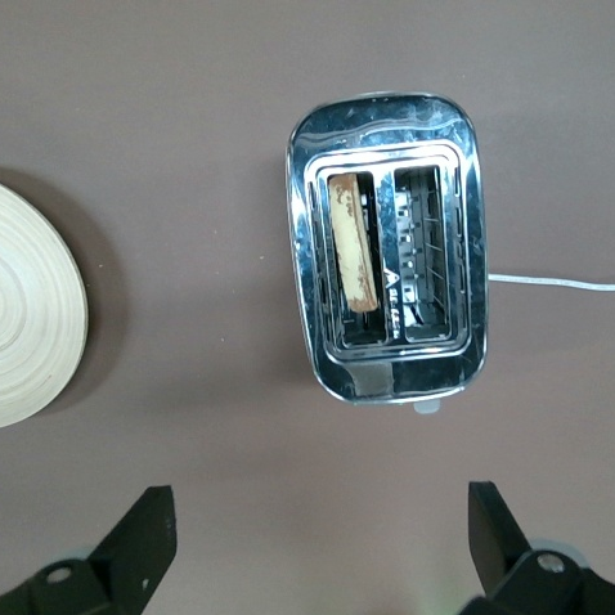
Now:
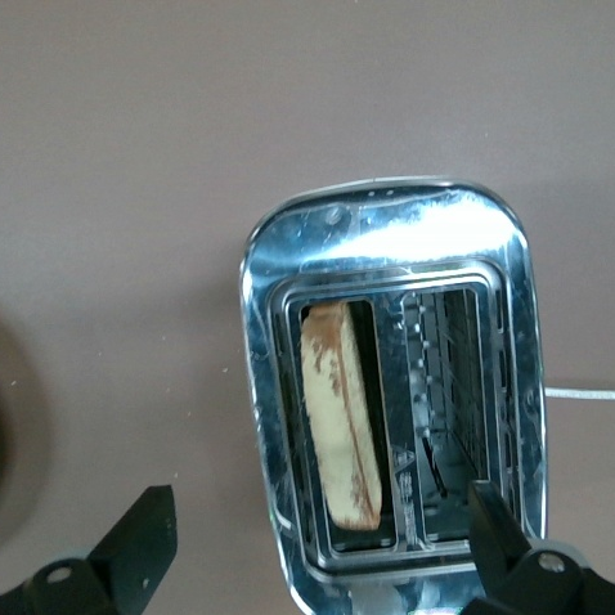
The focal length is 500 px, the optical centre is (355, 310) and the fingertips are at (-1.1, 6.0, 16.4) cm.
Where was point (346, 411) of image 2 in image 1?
[356, 226]
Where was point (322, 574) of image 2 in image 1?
[337, 360]
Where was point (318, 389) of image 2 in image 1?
[339, 213]
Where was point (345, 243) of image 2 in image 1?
[356, 132]
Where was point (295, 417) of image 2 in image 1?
[321, 252]
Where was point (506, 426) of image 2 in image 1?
[460, 260]
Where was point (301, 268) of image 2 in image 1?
[328, 148]
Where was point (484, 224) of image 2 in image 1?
[447, 121]
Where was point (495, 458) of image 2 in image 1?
[453, 281]
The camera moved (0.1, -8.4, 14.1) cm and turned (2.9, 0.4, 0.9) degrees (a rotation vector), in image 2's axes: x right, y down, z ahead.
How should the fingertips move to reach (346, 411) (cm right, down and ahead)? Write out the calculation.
Match in image 1: (356, 226)
Lens distortion: small
With the camera's turn undone = (356, 226) rotated by (-2.9, -0.4, -0.9) degrees = (351, 252)
Parallax in y = 252 - 411 = -159 px
Pixels from centre = 252 - 310 = -58 px
Depth = (focal length * move down - pixels from centre * move ahead) / parallax = (500 * (-8.4) - (-58) * 14.1) / (-159) = (-4200 - (-817.8)) / (-159) = -3382.2 / (-159) = 21.3 cm
Right of the camera = (x - centre x) * depth / focal length = (346 - 355) * 21.3 / 500 = -0.4 cm
Down from the camera = (y - centre y) * depth / focal length = (411 - 310) * 21.3 / 500 = 4.3 cm
From the fingertips = (right, down, depth) - fingertips = (-0.4, 4.3, 21.3) - (-1.1, 6.0, 16.4) = (0.7, -1.7, 4.9) cm
Between the fingers? no
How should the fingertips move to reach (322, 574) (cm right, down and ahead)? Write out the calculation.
Match in image 1: (337, 360)
Lens distortion: small
With the camera's turn undone = (337, 360) rotated by (-2.9, -0.4, -0.9) degrees = (334, 386)
Parallax in y = 386 - 574 = -188 px
Pixels from centre = 386 - 310 = 76 px
Depth = (focal length * move down - pixels from centre * move ahead) / parallax = (500 * (-8.4) - 76 * 14.1) / (-188) = (-4200 - 1071.6) / (-188) = -5271.6 / (-188) = 28.0 cm
Right of the camera = (x - centre x) * depth / focal length = (322 - 355) * 28.0 / 500 = -1.8 cm
Down from the camera = (y - centre y) * depth / focal length = (574 - 310) * 28.0 / 500 = 14.8 cm
From the fingertips = (right, down, depth) - fingertips = (-1.8, 14.8, 28.0) - (-1.1, 6.0, 16.4) = (-0.7, 8.8, 11.6) cm
Between the fingers? no
